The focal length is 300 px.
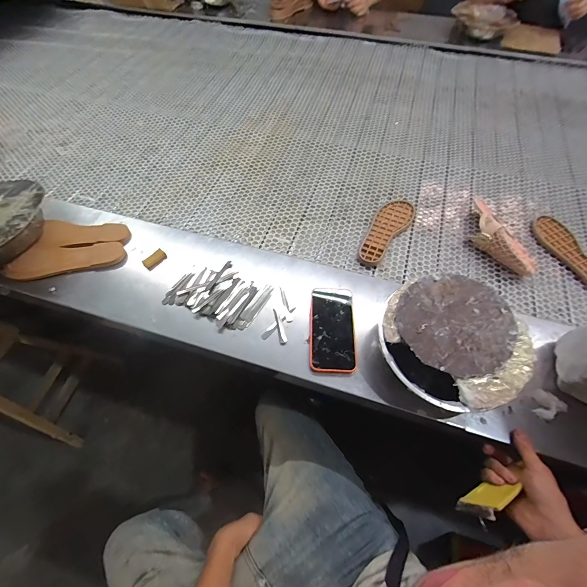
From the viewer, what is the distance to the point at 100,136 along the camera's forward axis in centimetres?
89.2

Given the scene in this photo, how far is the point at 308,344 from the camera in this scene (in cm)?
52.7

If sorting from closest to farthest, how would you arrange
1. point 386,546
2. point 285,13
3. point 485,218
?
point 386,546
point 485,218
point 285,13

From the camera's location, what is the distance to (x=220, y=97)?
3.207 feet

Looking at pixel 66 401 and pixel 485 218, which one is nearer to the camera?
pixel 485 218

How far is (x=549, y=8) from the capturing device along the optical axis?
3.626ft

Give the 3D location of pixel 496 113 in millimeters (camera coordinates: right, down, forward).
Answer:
(632, -561, 925)

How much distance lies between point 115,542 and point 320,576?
399 mm

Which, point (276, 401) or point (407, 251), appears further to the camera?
point (276, 401)

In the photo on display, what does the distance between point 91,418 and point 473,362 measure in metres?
1.270

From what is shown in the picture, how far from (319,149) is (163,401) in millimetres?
1041

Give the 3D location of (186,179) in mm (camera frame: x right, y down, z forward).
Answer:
(-287, -308, 798)

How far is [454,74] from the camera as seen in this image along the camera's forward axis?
1.027 meters

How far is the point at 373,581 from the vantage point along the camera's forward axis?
448 mm

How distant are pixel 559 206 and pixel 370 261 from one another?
51.7cm

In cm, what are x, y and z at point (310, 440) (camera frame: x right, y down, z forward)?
(3.5, 29.8, 60.2)

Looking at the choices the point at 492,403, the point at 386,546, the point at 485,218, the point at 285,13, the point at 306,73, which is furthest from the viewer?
the point at 285,13

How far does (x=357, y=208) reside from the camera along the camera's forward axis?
0.747 meters

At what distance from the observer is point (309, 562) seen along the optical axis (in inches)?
18.50

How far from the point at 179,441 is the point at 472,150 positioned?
136.2cm

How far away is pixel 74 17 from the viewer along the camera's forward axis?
1.318 m

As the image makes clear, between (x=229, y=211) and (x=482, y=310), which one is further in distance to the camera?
(x=229, y=211)

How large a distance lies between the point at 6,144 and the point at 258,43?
0.928 metres
